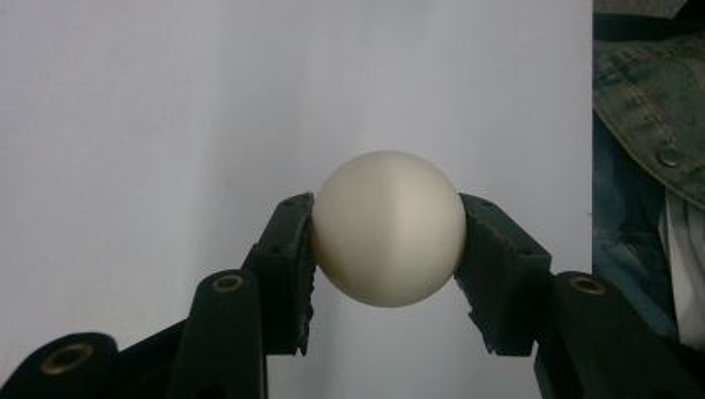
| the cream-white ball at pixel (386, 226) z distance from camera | 7.4 cm |
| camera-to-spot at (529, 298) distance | 6.6 cm |
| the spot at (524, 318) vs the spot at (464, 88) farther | The spot at (464, 88) |
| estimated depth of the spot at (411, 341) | 24.8 cm |
